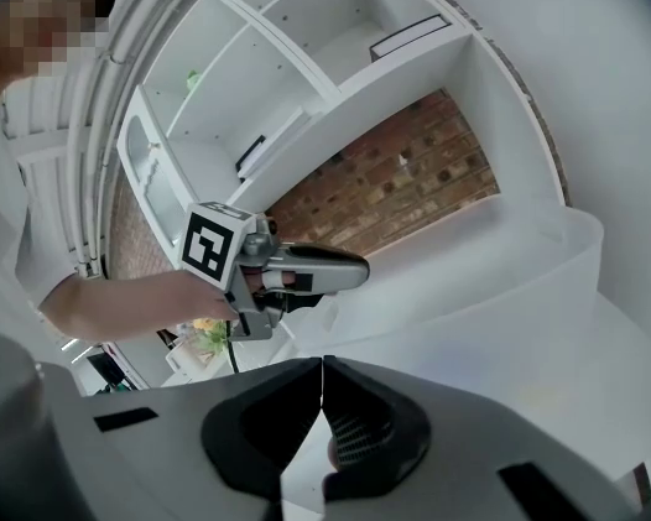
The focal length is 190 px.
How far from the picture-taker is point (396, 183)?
55.7 centimetres

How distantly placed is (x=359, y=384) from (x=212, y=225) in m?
0.162

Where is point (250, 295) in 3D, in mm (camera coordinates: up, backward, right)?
(-33, -169, -71)

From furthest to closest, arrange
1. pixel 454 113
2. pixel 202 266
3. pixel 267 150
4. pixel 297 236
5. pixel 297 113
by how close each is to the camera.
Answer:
1. pixel 297 236
2. pixel 454 113
3. pixel 267 150
4. pixel 297 113
5. pixel 202 266

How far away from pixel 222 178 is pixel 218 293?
1.675 ft

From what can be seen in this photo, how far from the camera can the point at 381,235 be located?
636 millimetres

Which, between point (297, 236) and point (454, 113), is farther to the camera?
point (297, 236)

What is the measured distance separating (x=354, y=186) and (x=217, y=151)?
507mm

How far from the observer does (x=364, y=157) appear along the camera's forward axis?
55.5 centimetres

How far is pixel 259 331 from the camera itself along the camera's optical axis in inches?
8.15

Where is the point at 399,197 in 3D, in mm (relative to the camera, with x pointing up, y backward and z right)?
(206, -571, 239)

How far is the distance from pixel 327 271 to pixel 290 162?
1.105 feet

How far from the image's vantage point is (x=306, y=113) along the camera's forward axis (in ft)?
0.900

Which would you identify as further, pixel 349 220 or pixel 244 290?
pixel 349 220

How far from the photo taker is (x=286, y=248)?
0.220 meters

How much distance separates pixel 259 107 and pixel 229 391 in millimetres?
755

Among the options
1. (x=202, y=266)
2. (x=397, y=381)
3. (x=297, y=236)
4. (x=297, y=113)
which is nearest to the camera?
(x=397, y=381)

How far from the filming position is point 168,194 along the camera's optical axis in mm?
462

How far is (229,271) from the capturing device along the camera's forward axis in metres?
0.157

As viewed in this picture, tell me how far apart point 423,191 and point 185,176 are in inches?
27.85

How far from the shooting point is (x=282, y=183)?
1.662 feet

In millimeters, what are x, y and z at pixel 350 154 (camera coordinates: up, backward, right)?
(347, -562, 83)
